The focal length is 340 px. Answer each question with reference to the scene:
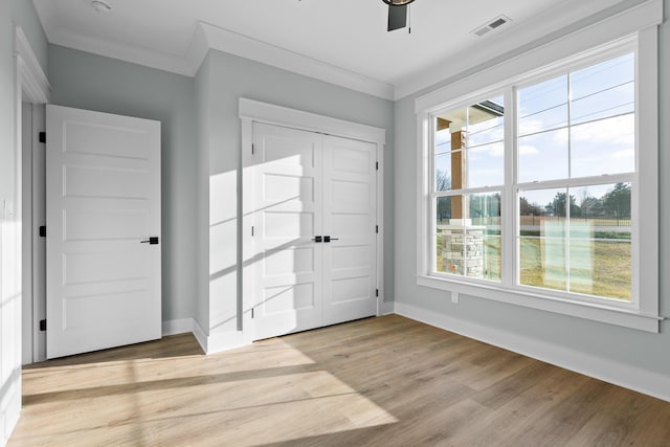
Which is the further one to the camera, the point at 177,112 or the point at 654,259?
the point at 177,112

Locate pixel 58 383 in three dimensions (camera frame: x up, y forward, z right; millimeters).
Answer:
(-1132, 2436, -1957)

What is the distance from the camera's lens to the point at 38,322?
9.34 ft

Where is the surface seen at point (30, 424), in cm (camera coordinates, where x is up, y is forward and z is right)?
(-114, 195, -172)

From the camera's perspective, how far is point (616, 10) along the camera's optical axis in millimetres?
2453

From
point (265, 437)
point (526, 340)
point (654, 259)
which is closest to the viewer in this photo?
point (265, 437)

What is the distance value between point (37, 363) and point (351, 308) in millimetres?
2875

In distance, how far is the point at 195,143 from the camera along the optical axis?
361cm

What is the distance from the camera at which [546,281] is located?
294 centimetres

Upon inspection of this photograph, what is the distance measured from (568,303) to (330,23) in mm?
3006

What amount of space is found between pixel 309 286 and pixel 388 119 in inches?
89.8

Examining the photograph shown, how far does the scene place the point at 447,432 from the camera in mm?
1900

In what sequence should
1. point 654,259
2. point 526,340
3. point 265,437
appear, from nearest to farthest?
point 265,437
point 654,259
point 526,340

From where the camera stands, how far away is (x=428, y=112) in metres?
3.96

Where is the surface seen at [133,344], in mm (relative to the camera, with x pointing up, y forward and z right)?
(-1129, 3203, -1873)

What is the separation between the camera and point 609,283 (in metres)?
2.57

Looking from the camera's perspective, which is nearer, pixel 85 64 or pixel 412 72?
pixel 85 64

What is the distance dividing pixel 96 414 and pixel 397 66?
393cm

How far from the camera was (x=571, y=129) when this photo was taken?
9.16 feet

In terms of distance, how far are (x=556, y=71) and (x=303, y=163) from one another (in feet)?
7.82

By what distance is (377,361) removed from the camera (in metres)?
2.83

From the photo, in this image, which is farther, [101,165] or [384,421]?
[101,165]

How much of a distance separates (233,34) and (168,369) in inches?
114
